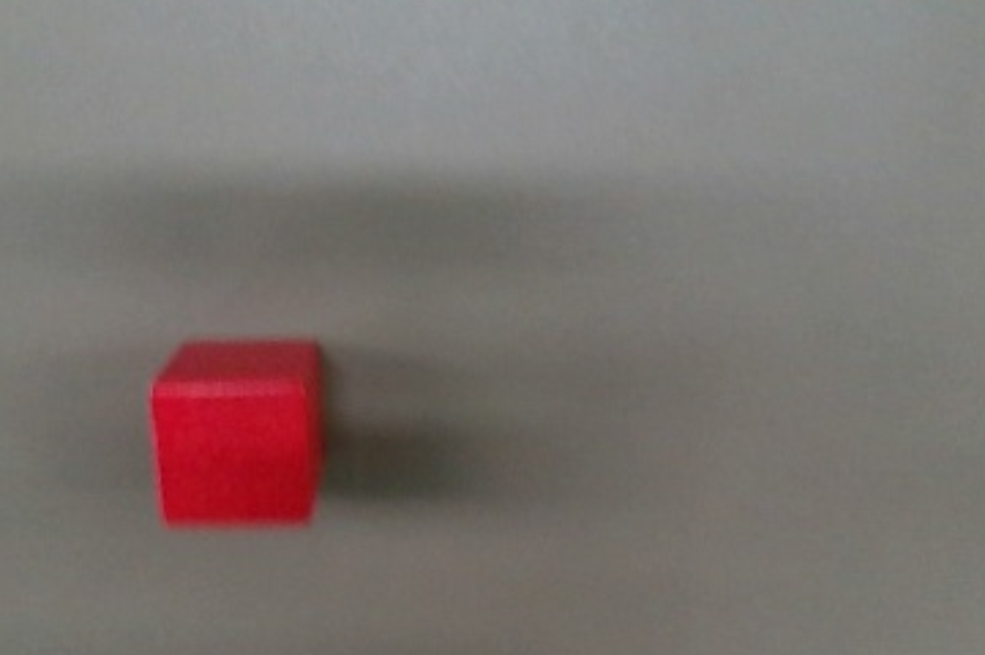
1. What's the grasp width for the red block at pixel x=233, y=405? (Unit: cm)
5.1 centimeters
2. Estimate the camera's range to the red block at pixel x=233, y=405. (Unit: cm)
31.8 centimeters
